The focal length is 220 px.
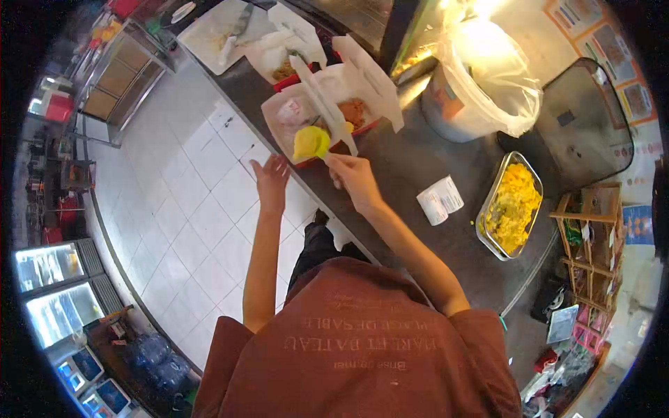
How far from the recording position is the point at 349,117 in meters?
0.47

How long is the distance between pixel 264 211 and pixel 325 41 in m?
0.44

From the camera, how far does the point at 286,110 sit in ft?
1.49

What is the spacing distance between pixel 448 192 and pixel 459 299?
0.839ft

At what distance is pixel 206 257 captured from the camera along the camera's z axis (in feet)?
3.63

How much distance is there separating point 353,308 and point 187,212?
1307mm

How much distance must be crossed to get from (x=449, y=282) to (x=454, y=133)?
359 mm

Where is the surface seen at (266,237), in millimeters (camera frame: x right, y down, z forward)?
(-130, 51, 361)

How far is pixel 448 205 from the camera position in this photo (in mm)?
465

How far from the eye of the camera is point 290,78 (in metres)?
0.43

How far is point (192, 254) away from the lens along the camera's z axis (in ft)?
3.59

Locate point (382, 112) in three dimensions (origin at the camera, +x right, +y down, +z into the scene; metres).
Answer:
(0.095, -0.219, 0.449)

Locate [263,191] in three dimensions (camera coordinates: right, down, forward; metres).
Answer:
(-0.138, -0.031, 0.368)

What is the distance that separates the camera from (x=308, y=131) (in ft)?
1.19

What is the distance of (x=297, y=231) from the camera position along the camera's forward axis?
3.956 ft

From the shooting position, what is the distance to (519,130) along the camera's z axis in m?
0.29

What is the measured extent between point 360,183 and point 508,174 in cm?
49.3

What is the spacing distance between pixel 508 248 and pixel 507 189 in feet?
0.57
